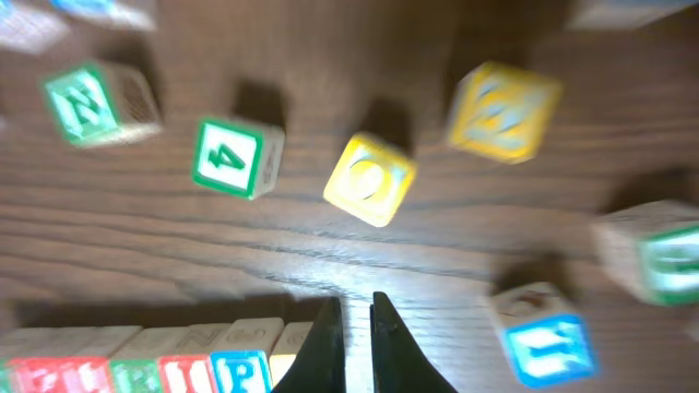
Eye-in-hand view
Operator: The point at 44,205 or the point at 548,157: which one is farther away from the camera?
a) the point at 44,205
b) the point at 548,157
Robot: a
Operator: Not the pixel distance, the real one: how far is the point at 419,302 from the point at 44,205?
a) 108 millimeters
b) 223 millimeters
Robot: b
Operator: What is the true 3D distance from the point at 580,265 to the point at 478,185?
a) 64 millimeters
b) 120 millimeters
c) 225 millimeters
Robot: a
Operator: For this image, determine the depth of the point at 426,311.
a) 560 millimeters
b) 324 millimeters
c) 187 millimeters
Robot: c
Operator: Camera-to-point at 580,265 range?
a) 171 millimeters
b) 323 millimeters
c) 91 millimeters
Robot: a
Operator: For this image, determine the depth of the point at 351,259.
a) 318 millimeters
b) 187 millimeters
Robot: b
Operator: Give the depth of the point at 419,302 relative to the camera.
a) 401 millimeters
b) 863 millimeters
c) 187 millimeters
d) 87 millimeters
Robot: c
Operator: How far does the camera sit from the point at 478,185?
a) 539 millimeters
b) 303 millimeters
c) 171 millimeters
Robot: c
